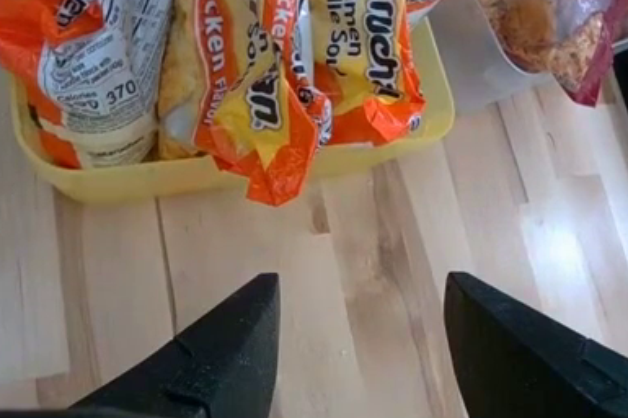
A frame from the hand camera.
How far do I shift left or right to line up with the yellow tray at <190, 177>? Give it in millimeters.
Left by 67mm

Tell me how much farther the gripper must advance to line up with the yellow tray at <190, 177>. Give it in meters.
0.117m

